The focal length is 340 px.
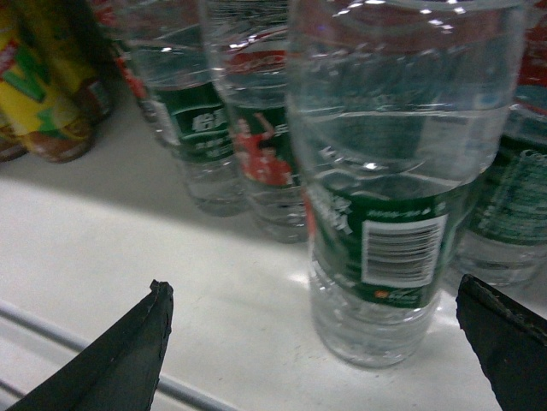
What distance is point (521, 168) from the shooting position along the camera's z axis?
0.435 feet

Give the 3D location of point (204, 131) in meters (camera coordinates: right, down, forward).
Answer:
(-0.047, -0.051, 0.213)

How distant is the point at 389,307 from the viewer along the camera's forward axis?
0.120 meters

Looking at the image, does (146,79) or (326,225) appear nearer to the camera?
(326,225)

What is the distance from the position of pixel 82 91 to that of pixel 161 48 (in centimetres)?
23.7

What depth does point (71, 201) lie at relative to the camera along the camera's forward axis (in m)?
0.317

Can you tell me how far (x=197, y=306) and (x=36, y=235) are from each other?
174 mm

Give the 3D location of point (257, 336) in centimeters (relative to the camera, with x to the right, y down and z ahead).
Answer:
(-1.3, 7.4, 20.6)

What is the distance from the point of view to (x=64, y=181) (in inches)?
13.34

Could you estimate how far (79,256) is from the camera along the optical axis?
0.270 metres

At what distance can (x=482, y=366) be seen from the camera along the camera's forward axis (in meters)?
0.091

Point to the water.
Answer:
[402, 171]

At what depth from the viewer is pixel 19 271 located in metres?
0.265

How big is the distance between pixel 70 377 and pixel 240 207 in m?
0.209

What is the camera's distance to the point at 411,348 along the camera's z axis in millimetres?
174

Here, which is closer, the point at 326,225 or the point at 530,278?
the point at 326,225

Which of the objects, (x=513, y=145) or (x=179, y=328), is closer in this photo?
(x=513, y=145)

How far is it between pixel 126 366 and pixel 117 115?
1.331ft
